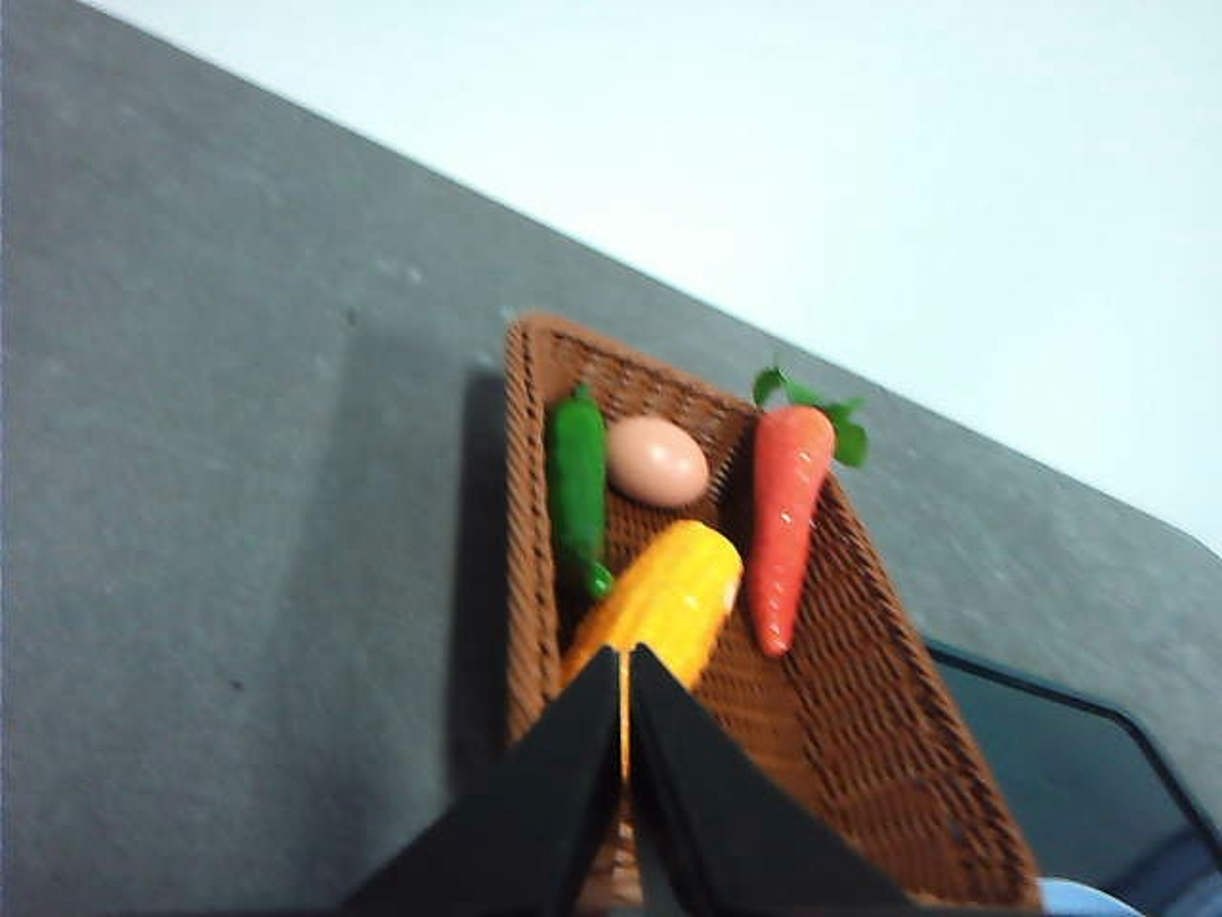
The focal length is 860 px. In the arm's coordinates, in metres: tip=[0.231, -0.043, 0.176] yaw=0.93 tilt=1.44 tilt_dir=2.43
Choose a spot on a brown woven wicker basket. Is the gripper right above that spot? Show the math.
Brown woven wicker basket: pixel (869, 726)
Going straight down, the gripper lands: below the picture
Gap right in the picture ~ 0.176 m
Gap up in the picture ~ 0.167 m
Picture right, in the arm's axes = (cos(yaw), sin(yaw)) = (cos(0.93), sin(0.93)) = (0.598, 0.802)
Picture up, in the arm's axes = (-sin(yaw), cos(yaw)) = (-0.802, 0.598)
Move = gap right * picture right + gap up * picture up = 0.176 * (0.598, 0.802) + 0.167 * (-0.802, 0.598) = (-0.029, 0.241) m
Target = tip + move = (0.231, -0.043) + (-0.029, 0.241) = (0.202, 0.198) m
Distance to move = sqrt((-0.029)**2 + 0.241**2) = 0.243 m
Lined up (within 0.02 m)? 0.243 >= 0.02, so no
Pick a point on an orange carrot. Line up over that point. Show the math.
Orange carrot: pixel (783, 516)
Going straight down, the gripper lands: below the picture
Gap right in the picture ~ 0.137 m
Gap up in the picture ~ 0.265 m
Picture right, in the arm's axes = (cos(yaw), sin(yaw)) = (cos(0.93), sin(0.93)) = (0.598, 0.802)
Picture up, in the arm's axes = (-sin(yaw), cos(yaw)) = (-0.802, 0.598)
Move = gap right * picture right + gap up * picture up = 0.137 * (0.598, 0.802) + 0.265 * (-0.802, 0.598) = (-0.131, 0.268) m
Target = tip + move = (0.231, -0.043) + (-0.131, 0.268) = (0.100, 0.225) m
Distance to move = sqrt((-0.131)**2 + 0.268**2) = 0.298 m
Lined up already (within 0.02 m)? 0.298 >= 0.02, so no
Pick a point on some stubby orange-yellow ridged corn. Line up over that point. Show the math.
Stubby orange-yellow ridged corn: pixel (659, 602)
Going straight down, the gripper lands: below the picture
Gap right in the picture ~ 0.063 m
Gap up in the picture ~ 0.155 m
Picture right, in the arm's axes = (cos(yaw), sin(yaw)) = (cos(0.93), sin(0.93)) = (0.598, 0.802)
Picture up, in the arm's axes = (-sin(yaw), cos(yaw)) = (-0.802, 0.598)
Move = gap right * picture right + gap up * picture up = 0.063 * (0.598, 0.802) + 0.155 * (-0.802, 0.598) = (-0.087, 0.143) m
Target = tip + move = (0.231, -0.043) + (-0.087, 0.143) = (0.144, 0.100) m
Distance to move = sqrt((-0.087)**2 + 0.143**2) = 0.167 m
Lined up already (within 0.02 m)? 0.167 >= 0.02, so no
